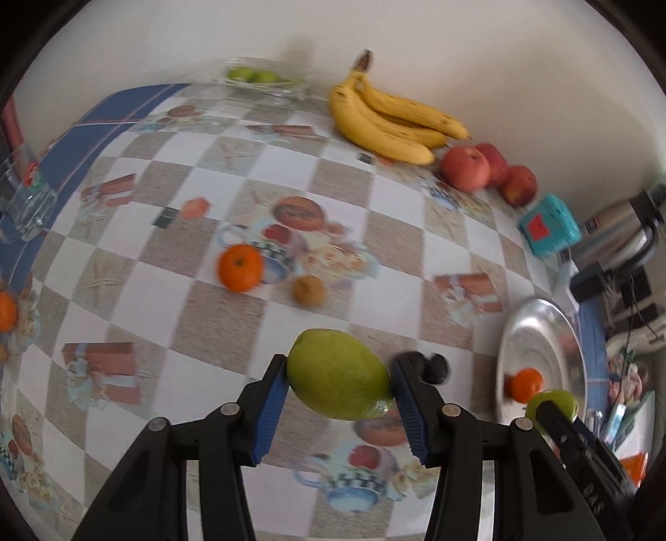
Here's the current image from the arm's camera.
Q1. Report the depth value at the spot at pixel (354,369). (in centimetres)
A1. 9.8 centimetres

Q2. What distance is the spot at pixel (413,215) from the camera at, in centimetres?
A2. 27.1 centimetres

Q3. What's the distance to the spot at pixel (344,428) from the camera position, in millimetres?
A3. 173 millimetres

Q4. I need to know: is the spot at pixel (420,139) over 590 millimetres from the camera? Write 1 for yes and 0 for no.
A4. 0

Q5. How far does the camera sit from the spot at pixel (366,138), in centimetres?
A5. 28.5 centimetres

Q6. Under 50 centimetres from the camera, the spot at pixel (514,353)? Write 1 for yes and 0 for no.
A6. 1

